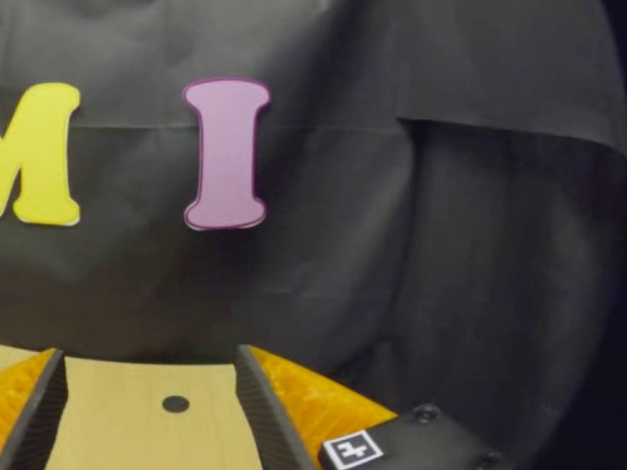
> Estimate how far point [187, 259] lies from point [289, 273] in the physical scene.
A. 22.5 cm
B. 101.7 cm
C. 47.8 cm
A
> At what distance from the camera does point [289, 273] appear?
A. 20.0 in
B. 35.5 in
B
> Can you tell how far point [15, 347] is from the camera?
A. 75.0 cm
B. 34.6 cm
A
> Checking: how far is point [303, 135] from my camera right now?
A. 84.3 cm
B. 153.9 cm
A
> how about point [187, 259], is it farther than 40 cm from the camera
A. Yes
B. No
A
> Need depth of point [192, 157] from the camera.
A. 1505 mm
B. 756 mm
B
